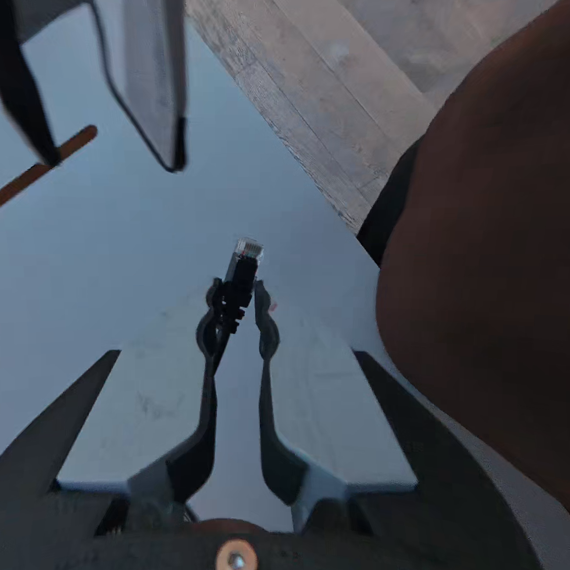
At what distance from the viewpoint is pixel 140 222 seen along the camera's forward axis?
0.361m

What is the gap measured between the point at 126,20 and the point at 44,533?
0.347 feet

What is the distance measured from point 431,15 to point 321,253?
132.4 cm

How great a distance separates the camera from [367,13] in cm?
131.1

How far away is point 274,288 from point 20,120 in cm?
24.1

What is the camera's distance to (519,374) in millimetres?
226

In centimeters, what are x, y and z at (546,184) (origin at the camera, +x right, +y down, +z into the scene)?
(11.8, -4.5, 18.7)

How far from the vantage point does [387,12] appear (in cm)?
130.7

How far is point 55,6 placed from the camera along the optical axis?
1.711ft

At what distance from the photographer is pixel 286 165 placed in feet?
1.197

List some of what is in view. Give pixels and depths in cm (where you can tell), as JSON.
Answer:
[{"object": "network cable plug", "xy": [247, 255]}, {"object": "person", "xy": [525, 259], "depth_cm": 20.0}, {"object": "floor", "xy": [366, 9], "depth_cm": 131.6}, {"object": "grey table", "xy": [1, 351], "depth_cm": 33.5}]

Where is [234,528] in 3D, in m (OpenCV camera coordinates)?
(-0.044, 0.205, 0.274)

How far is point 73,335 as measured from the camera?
0.335 metres

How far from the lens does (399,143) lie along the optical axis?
119.3cm
